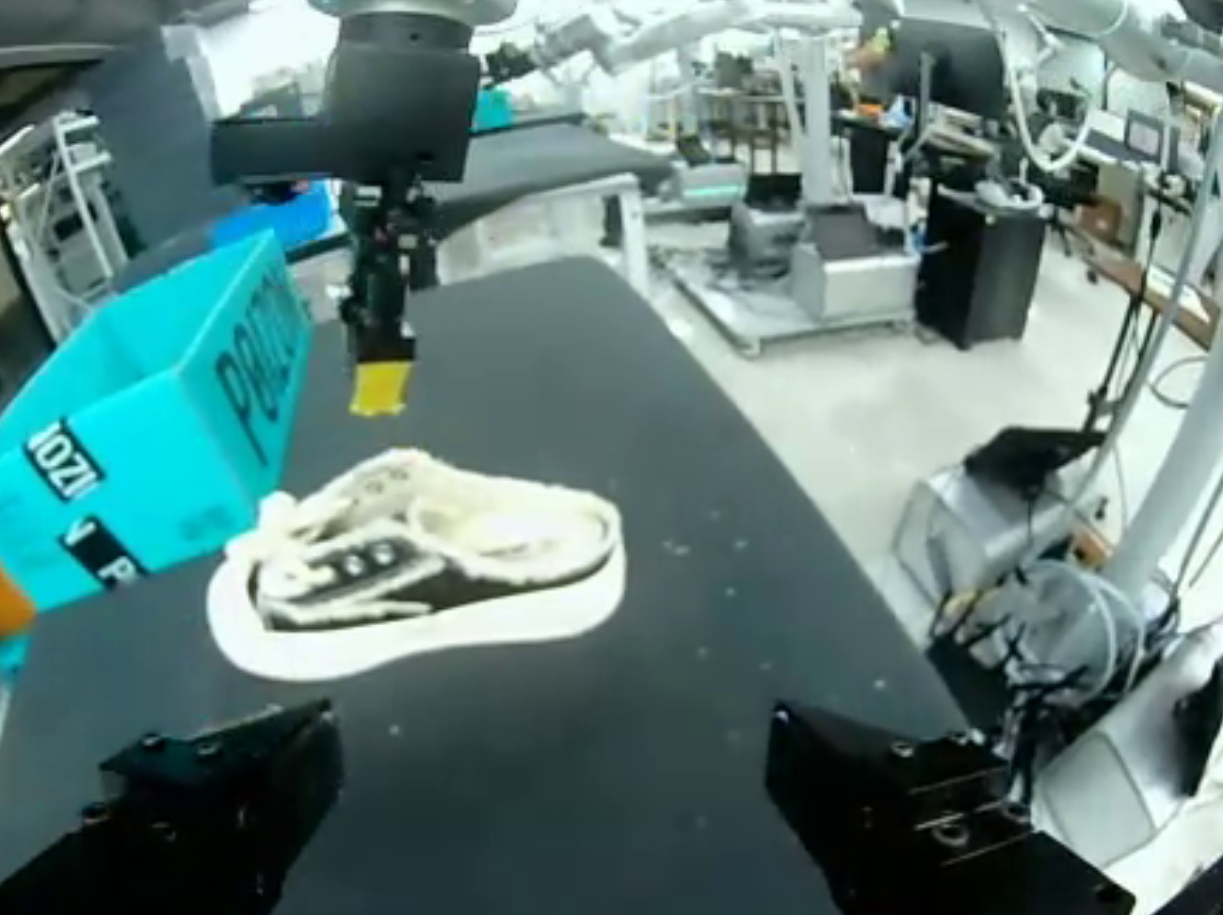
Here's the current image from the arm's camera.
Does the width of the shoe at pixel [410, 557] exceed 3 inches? Yes.
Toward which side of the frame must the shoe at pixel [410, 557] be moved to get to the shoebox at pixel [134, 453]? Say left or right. left
